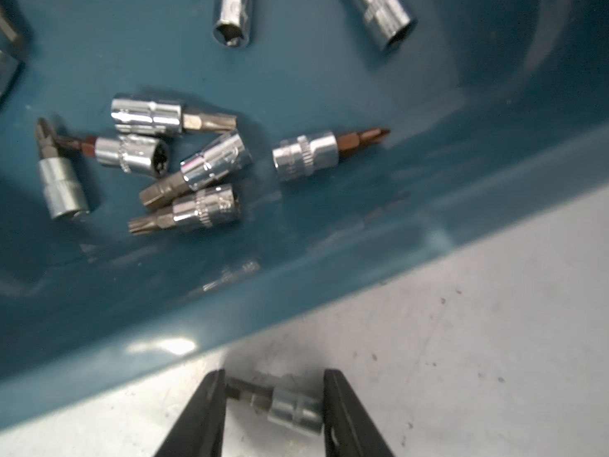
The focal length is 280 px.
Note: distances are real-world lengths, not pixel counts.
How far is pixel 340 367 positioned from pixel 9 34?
0.510 feet

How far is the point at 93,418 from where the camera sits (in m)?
0.095

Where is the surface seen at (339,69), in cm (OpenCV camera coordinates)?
(1.1, -4.9, 9.4)

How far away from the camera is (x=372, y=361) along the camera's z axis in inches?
3.94

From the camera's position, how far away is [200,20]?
9.2cm

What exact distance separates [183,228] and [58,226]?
4.9 cm

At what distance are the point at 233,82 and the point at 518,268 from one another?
0.370 ft

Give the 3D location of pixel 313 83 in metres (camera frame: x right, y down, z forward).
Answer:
(0.003, -0.045, 0.094)

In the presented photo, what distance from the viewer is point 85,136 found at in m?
0.091

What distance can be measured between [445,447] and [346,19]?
140 millimetres

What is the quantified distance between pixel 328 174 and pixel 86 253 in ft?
0.293

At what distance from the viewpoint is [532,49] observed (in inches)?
3.80

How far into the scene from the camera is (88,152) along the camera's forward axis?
8.6 cm

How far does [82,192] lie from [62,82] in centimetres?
3.8

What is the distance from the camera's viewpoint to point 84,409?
0.311 ft

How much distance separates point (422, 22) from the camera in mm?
95

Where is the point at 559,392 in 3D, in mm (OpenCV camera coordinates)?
(85, 52, 104)

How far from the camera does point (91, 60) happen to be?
0.091 meters
